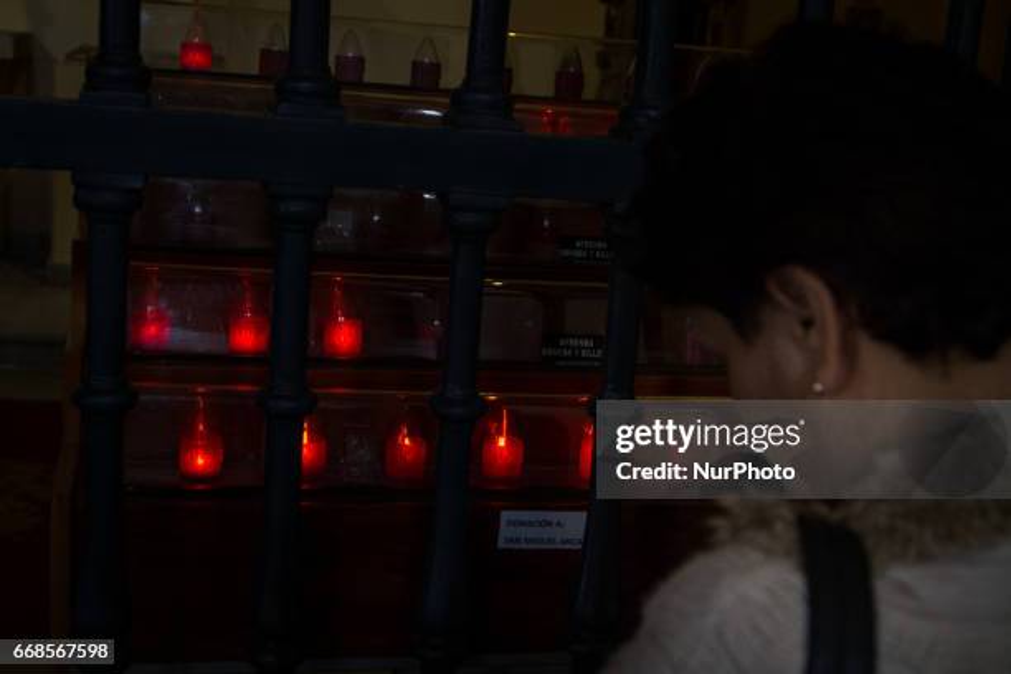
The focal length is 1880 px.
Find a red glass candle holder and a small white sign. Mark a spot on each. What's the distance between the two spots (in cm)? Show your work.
Red glass candle holder: at (200, 450), depth ≈ 211.1 cm
Small white sign: at (542, 529), depth ≈ 180.2 cm
Offset in the image plane ≈ 38.2 cm
Depth offset = 211.1 − 180.2 = 30.9 cm
Distance = √(offset in the image plane² + depth offset²) = √(38.2² + 30.9²) = 49.1 cm
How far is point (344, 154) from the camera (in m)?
1.435
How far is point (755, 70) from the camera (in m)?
1.295
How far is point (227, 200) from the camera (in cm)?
228.9
